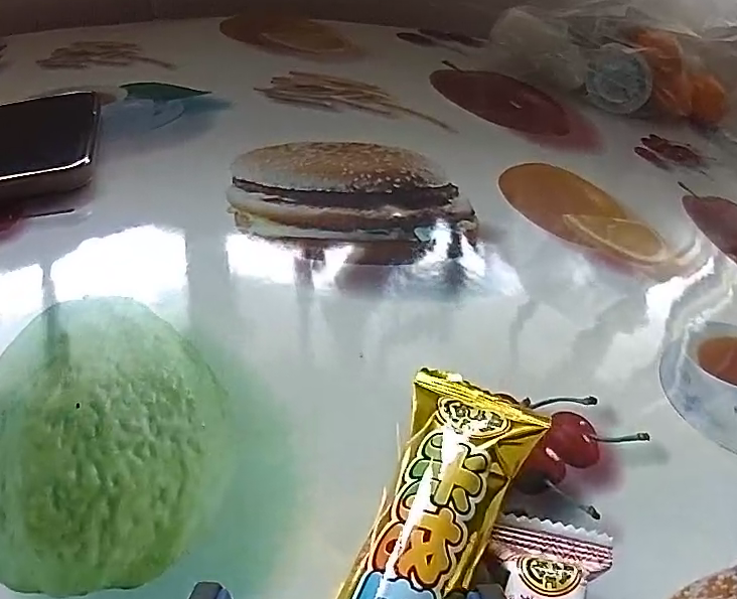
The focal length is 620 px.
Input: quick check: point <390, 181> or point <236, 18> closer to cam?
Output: Point <390, 181>.
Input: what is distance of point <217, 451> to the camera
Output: 14.4 centimetres.
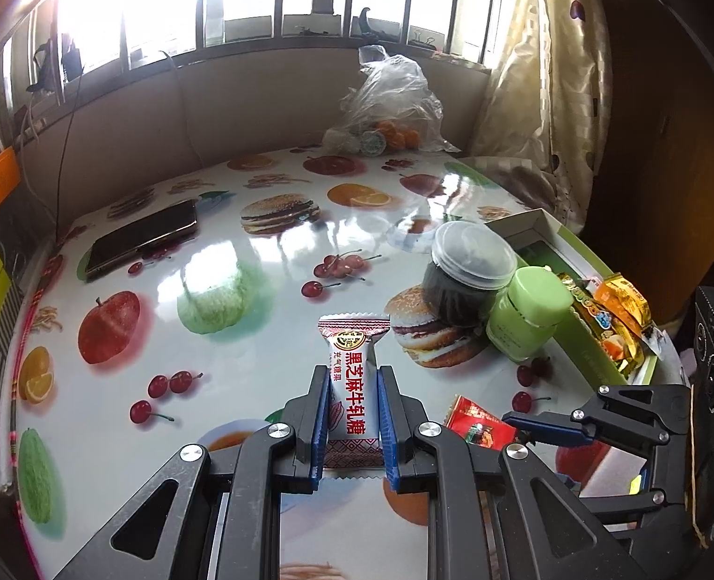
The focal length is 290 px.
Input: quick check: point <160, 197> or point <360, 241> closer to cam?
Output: Point <360, 241>.
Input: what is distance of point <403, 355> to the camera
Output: 20.7 centimetres.
